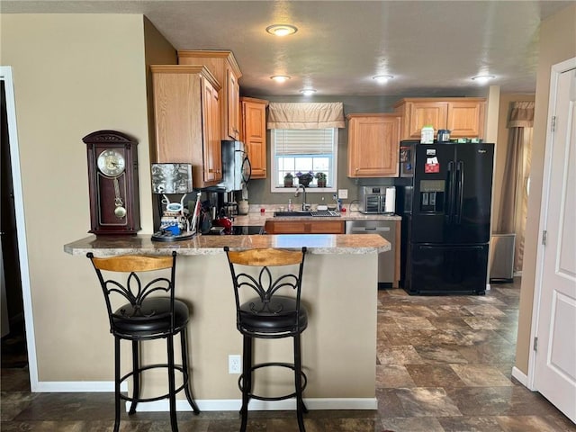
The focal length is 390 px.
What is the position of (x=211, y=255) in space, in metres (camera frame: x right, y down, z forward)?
(-0.45, 0.23, 2.31)

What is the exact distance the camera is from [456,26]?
104 inches

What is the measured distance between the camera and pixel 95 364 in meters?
2.62

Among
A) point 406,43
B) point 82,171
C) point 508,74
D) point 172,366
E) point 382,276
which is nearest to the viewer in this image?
point 172,366

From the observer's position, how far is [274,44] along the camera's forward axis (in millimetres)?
2955

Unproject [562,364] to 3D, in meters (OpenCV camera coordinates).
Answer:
(1.66, 0.90, 2.35)

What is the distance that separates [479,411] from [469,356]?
0.76 metres

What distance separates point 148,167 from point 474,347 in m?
2.95

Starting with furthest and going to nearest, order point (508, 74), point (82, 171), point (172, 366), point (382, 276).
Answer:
point (382, 276) → point (508, 74) → point (82, 171) → point (172, 366)

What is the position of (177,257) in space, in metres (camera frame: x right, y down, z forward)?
(-0.66, 0.25, 2.31)

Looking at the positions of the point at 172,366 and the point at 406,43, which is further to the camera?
the point at 406,43

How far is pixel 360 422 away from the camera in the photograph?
228 centimetres

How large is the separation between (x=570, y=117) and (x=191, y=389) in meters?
2.80

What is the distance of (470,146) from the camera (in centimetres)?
443

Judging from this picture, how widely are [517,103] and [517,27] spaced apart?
110 inches

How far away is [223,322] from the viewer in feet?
7.77

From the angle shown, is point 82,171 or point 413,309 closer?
point 82,171

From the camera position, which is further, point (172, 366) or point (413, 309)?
point (413, 309)

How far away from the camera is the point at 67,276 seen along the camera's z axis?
8.43 feet

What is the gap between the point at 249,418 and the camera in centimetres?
232

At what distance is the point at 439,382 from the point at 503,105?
3.99 metres

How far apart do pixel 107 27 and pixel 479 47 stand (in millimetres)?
2736

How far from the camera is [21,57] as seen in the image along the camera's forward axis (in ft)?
7.91
